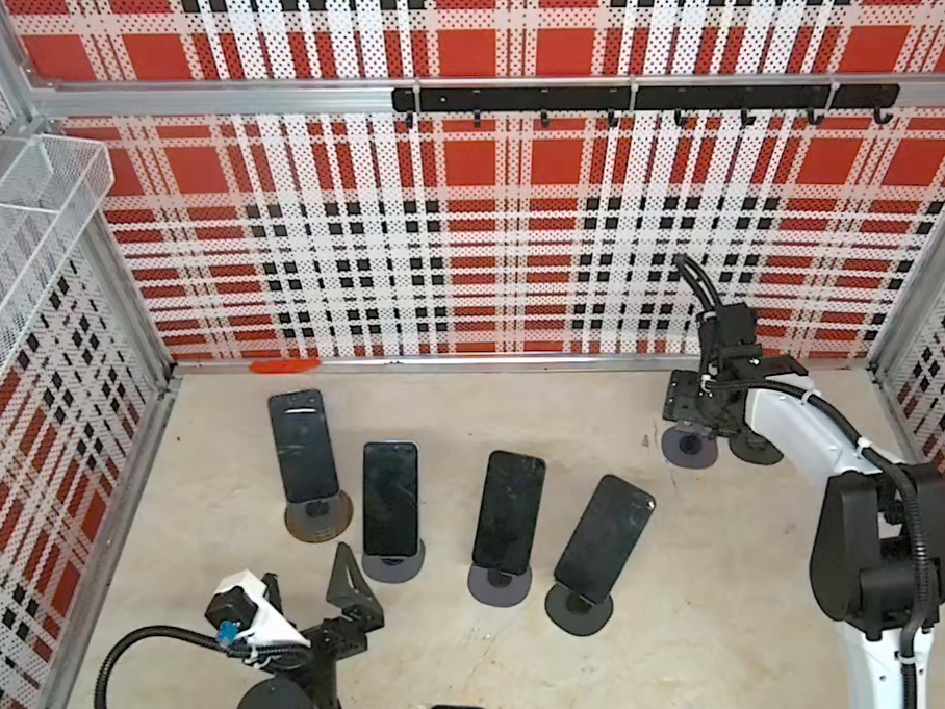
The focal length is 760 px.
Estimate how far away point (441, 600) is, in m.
0.979
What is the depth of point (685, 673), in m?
0.912
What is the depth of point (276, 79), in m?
0.912
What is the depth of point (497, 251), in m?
1.131
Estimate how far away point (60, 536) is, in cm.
100.1
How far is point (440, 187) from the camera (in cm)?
103.8
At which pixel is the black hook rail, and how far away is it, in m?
(475, 101), 0.890 m
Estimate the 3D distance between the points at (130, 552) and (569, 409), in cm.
65.9
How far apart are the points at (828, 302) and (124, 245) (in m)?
1.062
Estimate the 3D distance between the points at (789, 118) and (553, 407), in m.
0.504
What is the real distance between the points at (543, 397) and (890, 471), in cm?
64.6
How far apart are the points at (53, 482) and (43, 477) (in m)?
0.025
